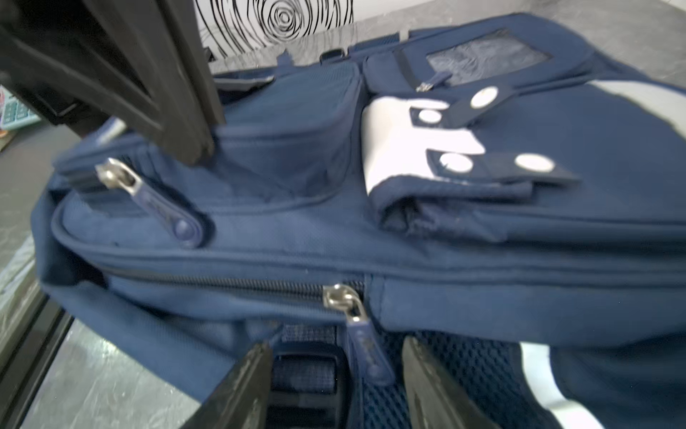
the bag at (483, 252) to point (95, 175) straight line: 15.6 centimetres
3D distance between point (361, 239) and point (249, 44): 61.2 centimetres
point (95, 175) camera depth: 9.7 centimetres
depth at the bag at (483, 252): 9.1 centimetres
